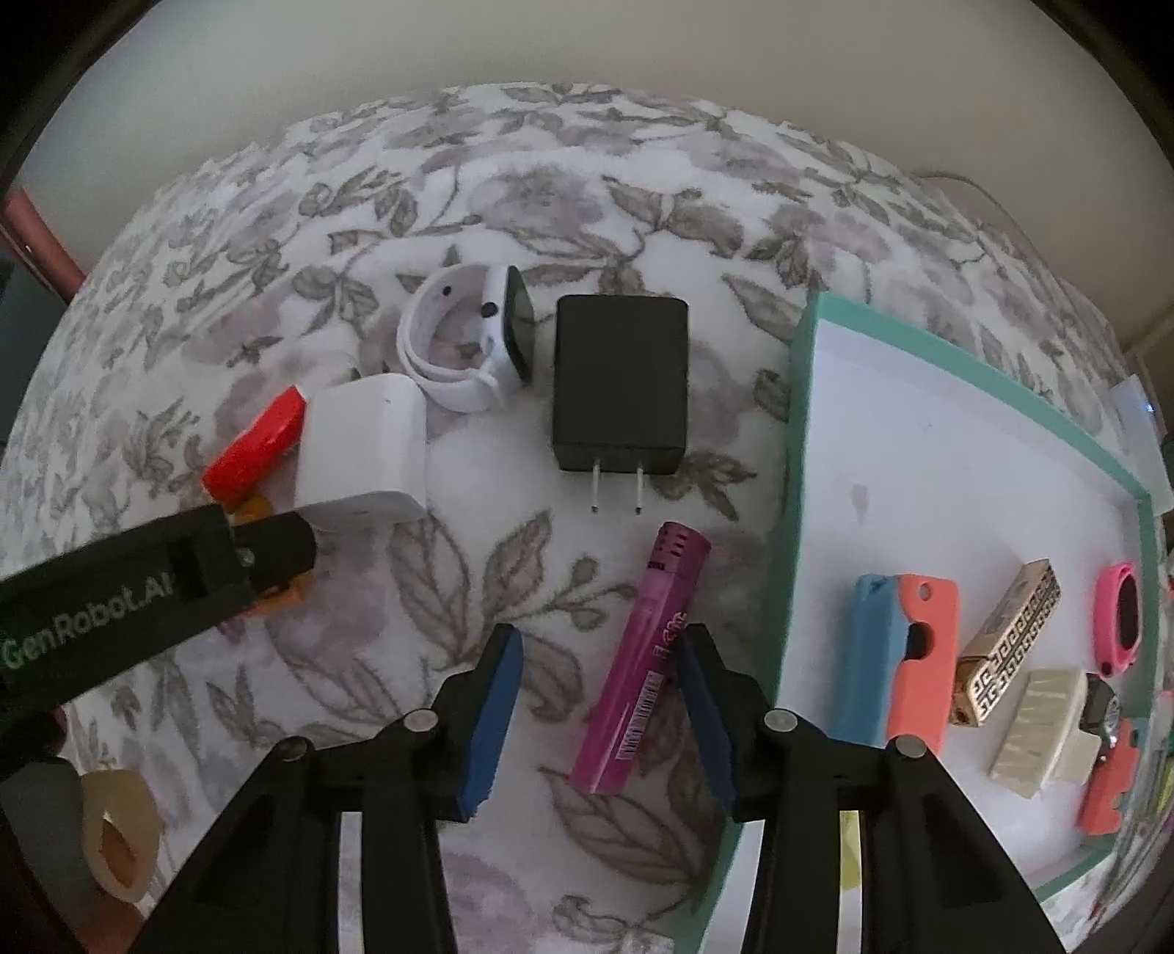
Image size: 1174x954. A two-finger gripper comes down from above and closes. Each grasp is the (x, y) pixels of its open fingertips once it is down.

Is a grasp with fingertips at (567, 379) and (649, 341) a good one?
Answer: No

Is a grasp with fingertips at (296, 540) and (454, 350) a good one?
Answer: Yes

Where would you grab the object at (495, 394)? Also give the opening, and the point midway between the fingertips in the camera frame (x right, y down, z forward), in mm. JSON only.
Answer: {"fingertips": [[394, 318], [398, 531]], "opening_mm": 90, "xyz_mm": [-72, -38, 146]}

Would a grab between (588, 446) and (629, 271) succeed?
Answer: No

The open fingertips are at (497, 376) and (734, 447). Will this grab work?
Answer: No

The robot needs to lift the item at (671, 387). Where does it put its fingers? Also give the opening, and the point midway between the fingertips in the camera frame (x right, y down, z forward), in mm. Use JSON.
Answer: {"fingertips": [[527, 410], [712, 411]], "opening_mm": 61, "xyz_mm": [8, -35, 144]}

